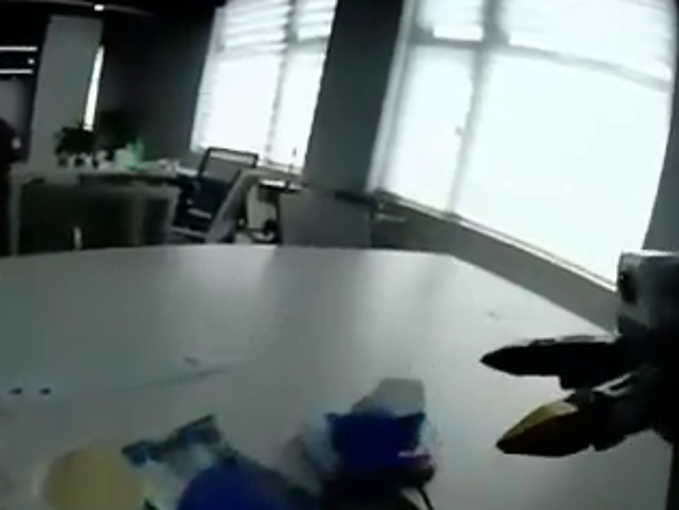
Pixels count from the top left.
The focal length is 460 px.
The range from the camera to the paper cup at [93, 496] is 22.2 centimeters.
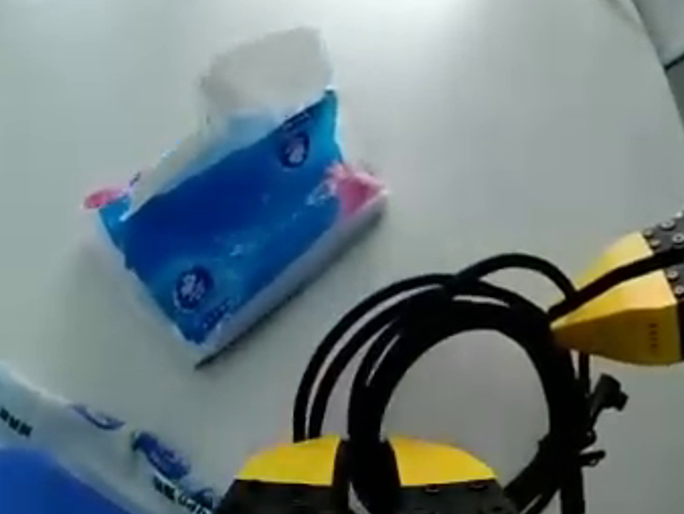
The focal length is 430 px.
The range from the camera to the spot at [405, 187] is 25.5 centimeters.
